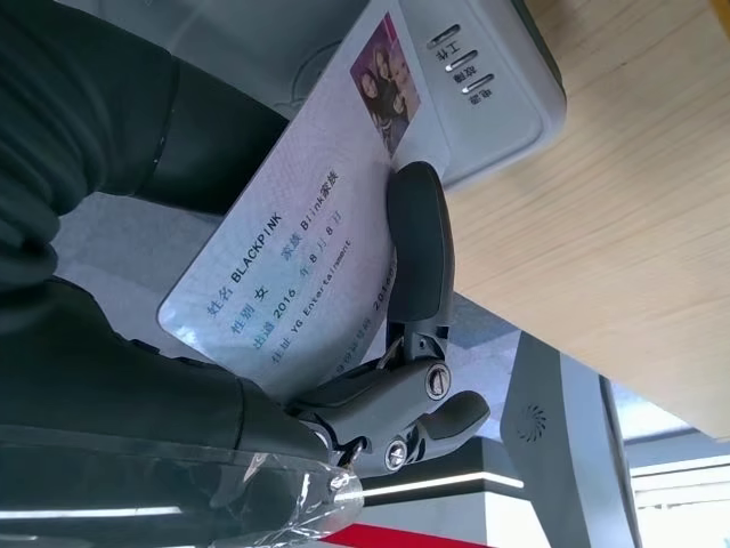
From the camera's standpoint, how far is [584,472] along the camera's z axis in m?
1.10

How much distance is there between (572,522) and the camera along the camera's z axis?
1.03m

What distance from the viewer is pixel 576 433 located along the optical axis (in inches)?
45.05

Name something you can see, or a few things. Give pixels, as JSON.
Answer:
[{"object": "white card reader", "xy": [471, 81]}, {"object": "ID card", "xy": [292, 258]}]

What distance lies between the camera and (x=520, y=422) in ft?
4.12

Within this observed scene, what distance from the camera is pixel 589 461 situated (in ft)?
3.71

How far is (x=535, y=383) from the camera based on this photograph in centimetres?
127.3
